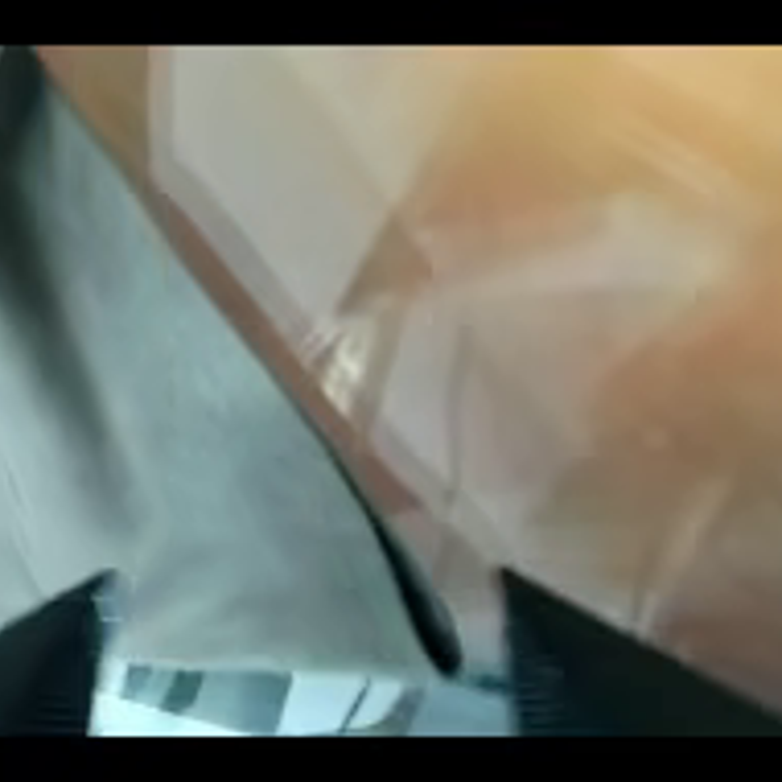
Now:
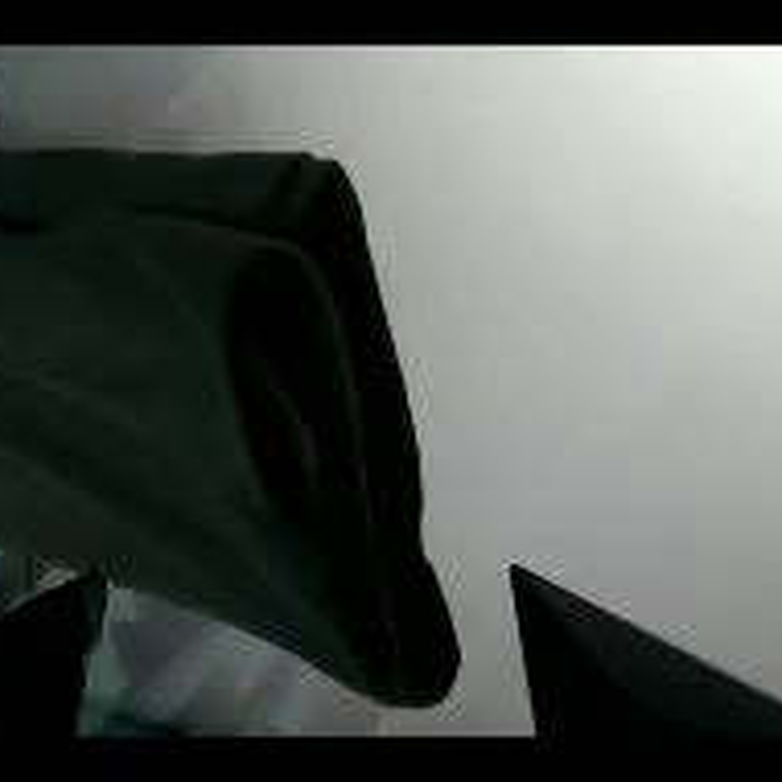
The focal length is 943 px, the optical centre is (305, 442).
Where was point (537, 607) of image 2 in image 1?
on the gripper
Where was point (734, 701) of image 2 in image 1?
on the gripper
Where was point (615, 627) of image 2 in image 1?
on the gripper
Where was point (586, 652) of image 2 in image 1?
on the gripper
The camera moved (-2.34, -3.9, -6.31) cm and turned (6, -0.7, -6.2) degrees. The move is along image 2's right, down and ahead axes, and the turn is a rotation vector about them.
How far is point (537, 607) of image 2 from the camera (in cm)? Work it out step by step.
Match in image 1: it moves with the camera, so can't triangulate
Estimated depth: about 17.4 cm
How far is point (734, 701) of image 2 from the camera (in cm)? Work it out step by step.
Match in image 1: it moves with the camera, so can't triangulate
Estimated depth: about 13.3 cm
